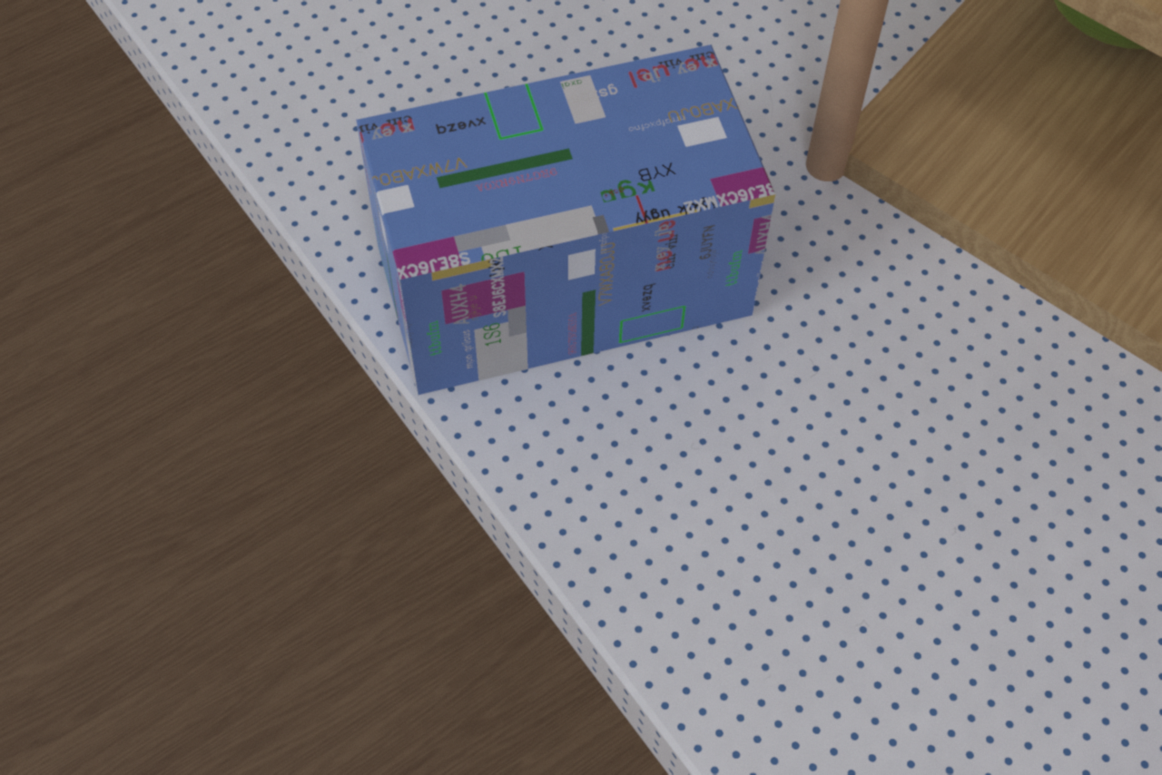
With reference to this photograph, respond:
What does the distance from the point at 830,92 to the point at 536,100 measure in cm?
11.1

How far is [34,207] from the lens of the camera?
174.6 cm

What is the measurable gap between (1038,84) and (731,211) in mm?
175

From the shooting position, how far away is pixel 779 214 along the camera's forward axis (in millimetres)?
606

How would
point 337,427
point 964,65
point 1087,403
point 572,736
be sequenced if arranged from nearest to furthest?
point 1087,403, point 964,65, point 572,736, point 337,427

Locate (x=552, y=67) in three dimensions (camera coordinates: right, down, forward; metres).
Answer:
(-0.011, -0.128, 0.641)

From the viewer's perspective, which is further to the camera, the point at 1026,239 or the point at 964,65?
the point at 964,65

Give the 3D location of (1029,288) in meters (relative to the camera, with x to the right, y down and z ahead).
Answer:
(0.165, -0.037, 0.589)

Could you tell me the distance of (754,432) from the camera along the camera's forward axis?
1.833ft

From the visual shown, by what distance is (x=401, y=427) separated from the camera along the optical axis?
1614 millimetres

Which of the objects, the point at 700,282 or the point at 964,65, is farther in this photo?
the point at 964,65

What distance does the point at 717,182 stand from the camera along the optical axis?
20.46 inches

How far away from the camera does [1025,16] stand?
63.9 cm

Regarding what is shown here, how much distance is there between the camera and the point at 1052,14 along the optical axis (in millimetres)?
640

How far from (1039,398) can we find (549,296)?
0.18 m

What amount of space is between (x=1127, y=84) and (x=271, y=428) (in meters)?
1.13

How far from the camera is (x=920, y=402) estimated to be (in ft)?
1.85

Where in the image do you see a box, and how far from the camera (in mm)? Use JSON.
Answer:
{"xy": [566, 216], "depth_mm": 512}
